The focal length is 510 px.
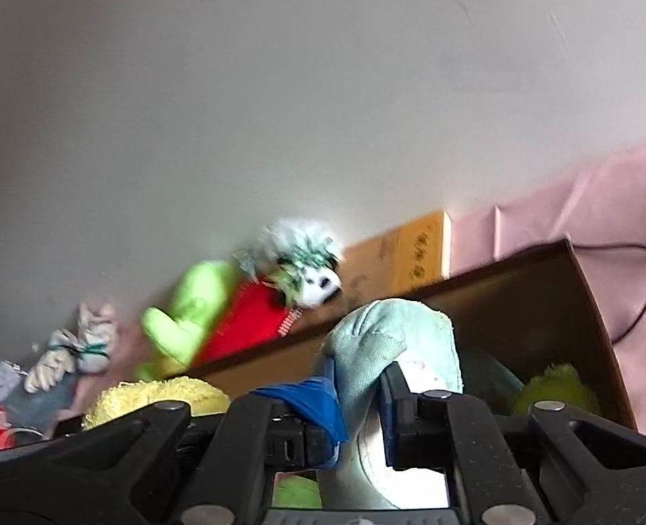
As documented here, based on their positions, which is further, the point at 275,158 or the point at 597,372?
the point at 275,158

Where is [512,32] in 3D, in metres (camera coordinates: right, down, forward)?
(0.182, -0.225, 0.441)

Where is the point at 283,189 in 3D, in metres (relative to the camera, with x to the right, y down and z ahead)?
(-0.047, -0.087, 0.605)

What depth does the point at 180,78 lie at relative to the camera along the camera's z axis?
21.65 inches

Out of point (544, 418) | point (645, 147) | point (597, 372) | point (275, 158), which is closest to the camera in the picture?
point (544, 418)

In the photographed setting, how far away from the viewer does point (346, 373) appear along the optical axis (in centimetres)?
13.1

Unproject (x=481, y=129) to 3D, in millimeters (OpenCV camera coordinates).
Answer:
(164, -139, 508)

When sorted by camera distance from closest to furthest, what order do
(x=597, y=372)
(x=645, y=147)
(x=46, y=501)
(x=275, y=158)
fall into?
(x=46, y=501)
(x=597, y=372)
(x=645, y=147)
(x=275, y=158)

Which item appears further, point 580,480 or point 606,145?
point 606,145

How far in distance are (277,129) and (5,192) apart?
1.631ft

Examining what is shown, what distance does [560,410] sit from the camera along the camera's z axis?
0.278 feet

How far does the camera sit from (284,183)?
1.968 ft

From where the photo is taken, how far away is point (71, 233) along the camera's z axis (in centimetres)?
73.2

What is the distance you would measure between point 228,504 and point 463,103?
50.1 cm

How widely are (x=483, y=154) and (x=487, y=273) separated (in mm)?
268

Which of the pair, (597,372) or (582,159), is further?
(582,159)

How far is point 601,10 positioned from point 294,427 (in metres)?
0.493

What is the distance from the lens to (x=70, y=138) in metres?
0.630

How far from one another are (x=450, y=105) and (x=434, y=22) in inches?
3.53

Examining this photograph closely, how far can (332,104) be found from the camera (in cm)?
53.1

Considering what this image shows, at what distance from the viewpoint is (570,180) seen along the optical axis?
1.637 feet

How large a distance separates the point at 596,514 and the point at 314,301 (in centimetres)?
50.5

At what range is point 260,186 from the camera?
609 mm
